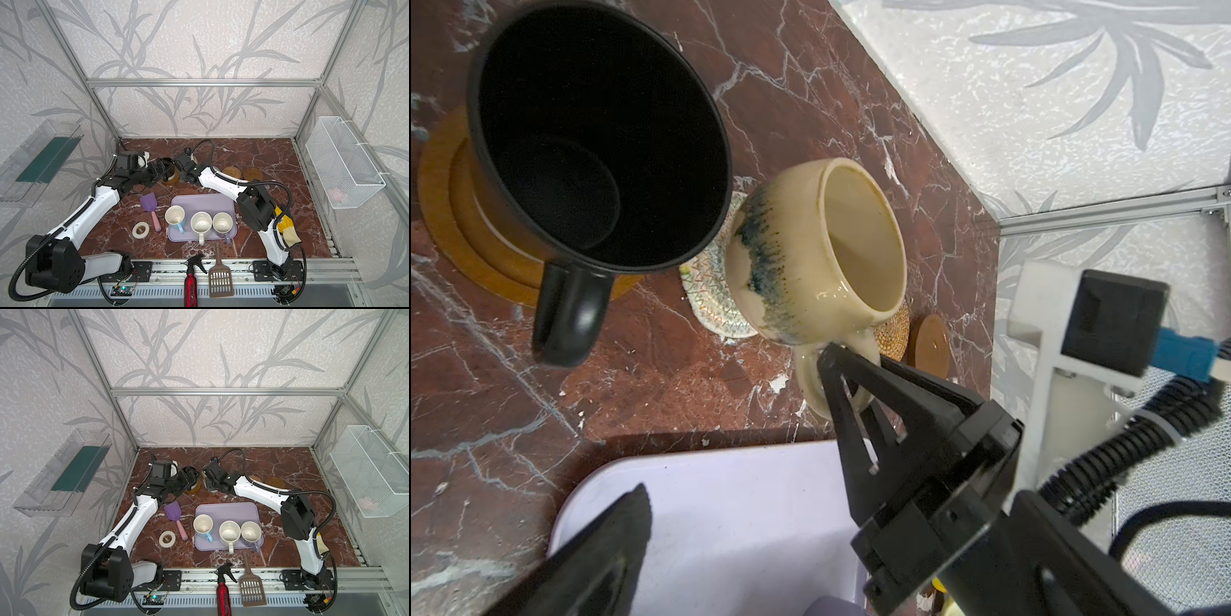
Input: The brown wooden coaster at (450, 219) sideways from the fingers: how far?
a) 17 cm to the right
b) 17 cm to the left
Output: b)
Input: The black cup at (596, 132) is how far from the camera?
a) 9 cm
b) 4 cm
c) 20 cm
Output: c)
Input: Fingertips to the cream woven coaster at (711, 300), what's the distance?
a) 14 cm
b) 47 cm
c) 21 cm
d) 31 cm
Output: c)
